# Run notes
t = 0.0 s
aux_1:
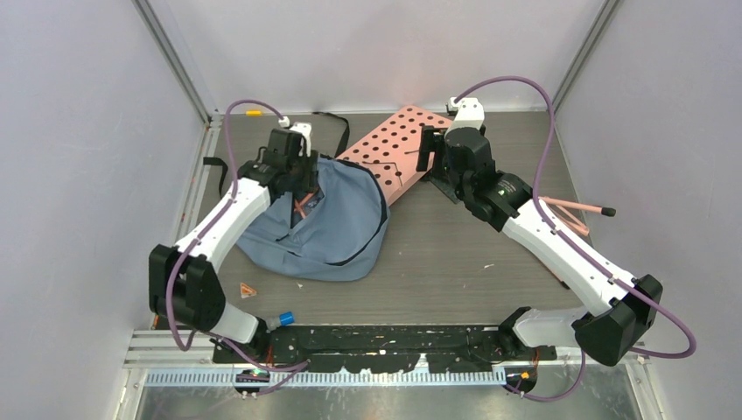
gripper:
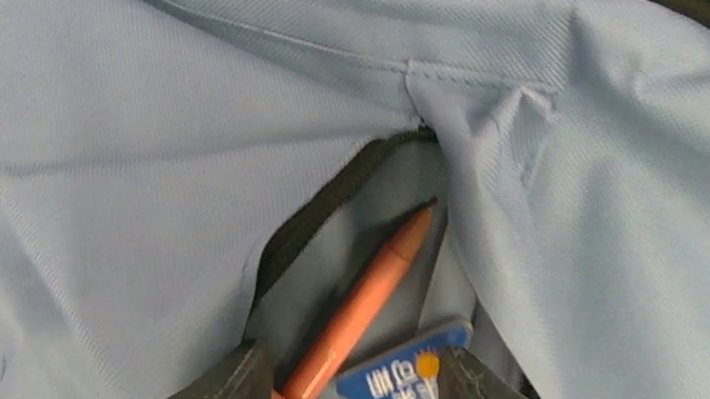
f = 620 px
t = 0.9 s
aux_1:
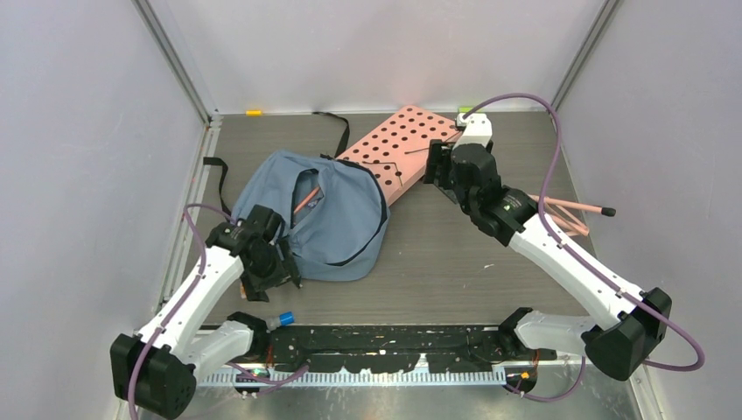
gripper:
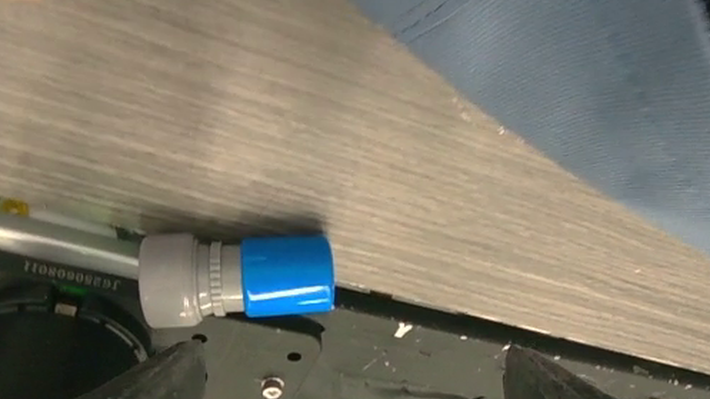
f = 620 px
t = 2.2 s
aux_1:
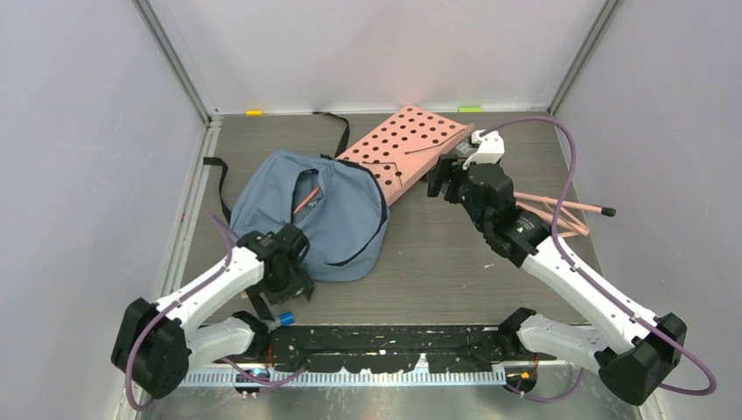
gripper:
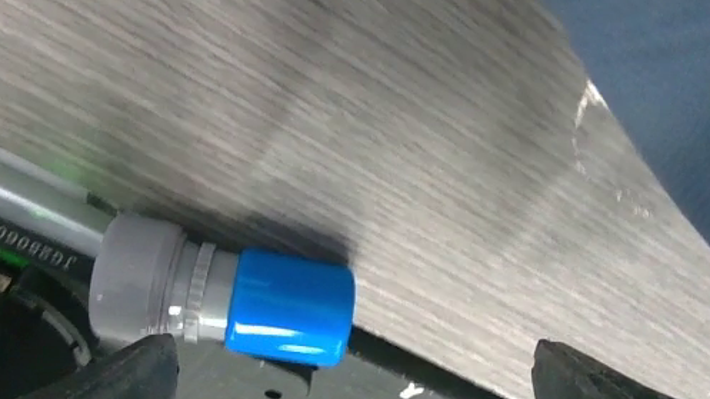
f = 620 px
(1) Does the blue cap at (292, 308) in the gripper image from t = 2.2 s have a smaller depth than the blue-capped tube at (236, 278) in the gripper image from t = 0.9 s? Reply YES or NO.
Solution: YES
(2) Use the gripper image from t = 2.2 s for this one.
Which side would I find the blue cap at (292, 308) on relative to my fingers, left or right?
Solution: Left
